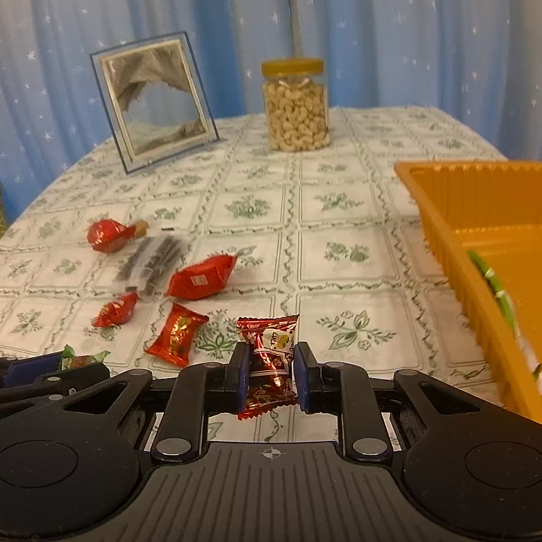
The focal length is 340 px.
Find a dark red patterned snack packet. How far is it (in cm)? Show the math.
Pixel: (271, 336)
Edge pixels: (267, 318), (269, 410)
Apparent size = √((269 - 267)² + (410 - 318)²) = 92 px
Real size ≈ 4.0 cm
Depth = focal length × real size / apparent size = 340 × 4.0 / 92 = 14.8 cm
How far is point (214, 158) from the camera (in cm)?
49.0
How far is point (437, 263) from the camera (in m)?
0.26
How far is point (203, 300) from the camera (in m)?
0.26
